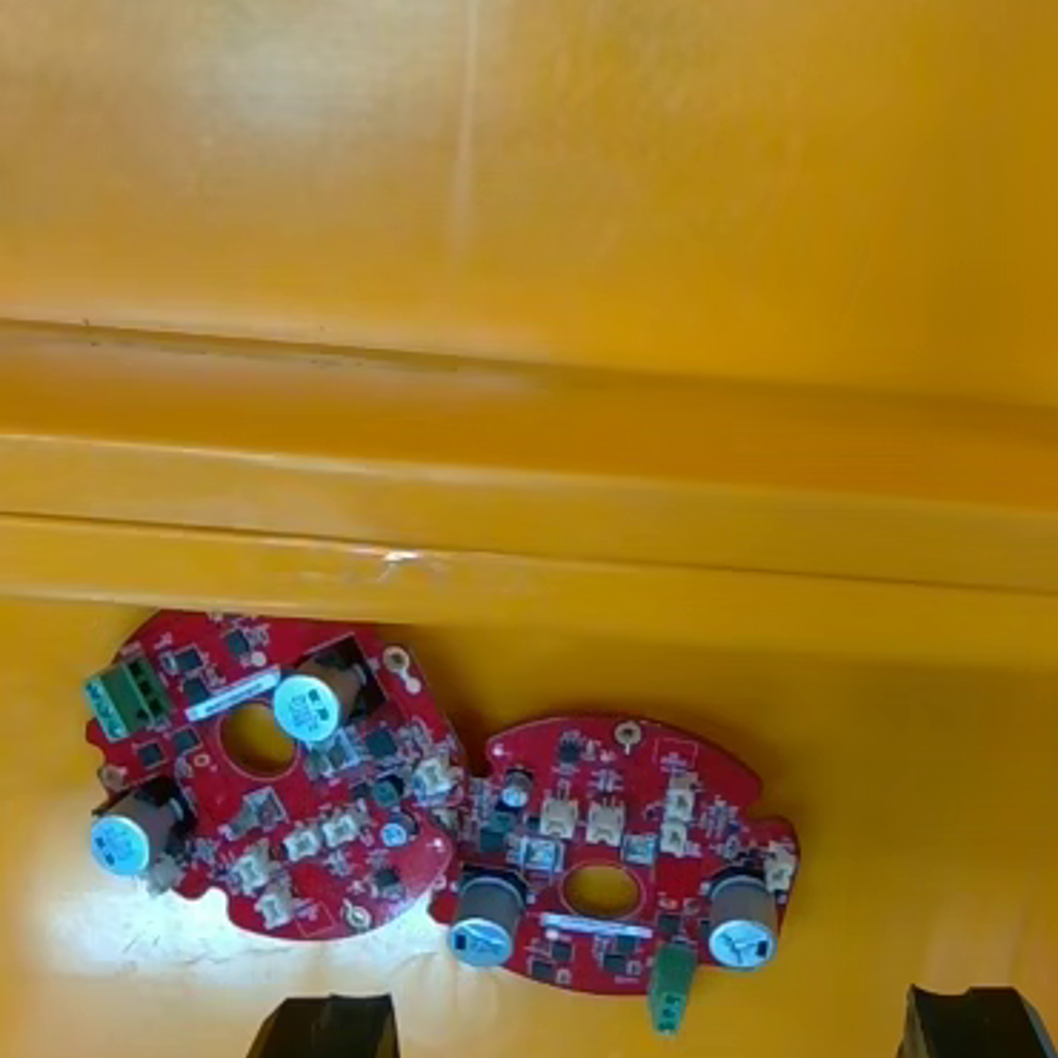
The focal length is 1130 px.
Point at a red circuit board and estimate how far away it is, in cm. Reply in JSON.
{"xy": [630, 796], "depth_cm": 26.6}
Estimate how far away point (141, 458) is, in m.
0.19
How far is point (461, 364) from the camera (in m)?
0.25
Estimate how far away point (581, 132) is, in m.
0.23
